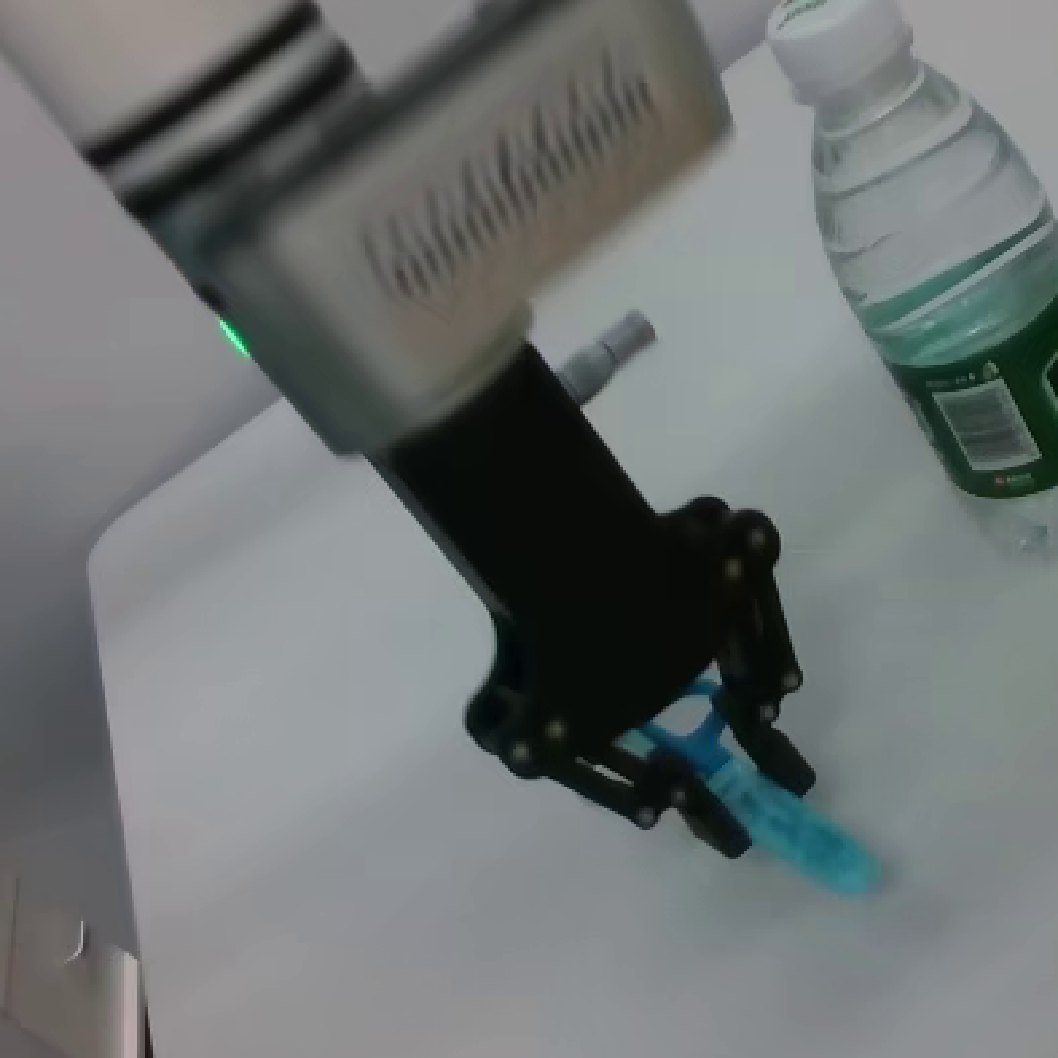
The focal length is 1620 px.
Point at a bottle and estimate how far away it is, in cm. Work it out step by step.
Pixel: (943, 245)
Edge pixels: (854, 308), (1051, 210)
Span in pixels = √((1051 - 854)² + (308 - 210)²) = 220 px
True span ≈ 5.8 cm
Distance from the camera = focal length × true span / span in pixels = 1620 × 5.8 / 220 = 42.7 cm
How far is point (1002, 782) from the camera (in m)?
0.438
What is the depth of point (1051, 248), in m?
0.436
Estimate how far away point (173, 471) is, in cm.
84.8
